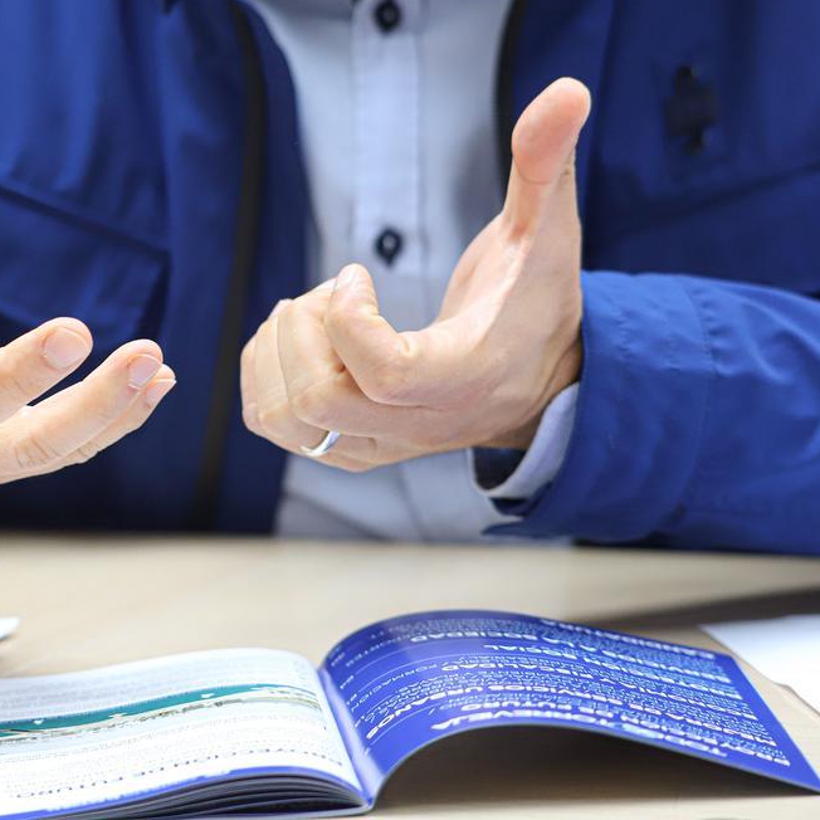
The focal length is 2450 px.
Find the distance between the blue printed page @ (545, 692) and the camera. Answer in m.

About 0.900 meters.

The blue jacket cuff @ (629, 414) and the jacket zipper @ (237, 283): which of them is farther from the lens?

The jacket zipper lies farther out.

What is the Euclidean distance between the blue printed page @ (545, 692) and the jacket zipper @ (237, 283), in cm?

That's roughly 36.5 centimeters.

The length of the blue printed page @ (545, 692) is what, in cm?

That's around 17.3 centimeters.

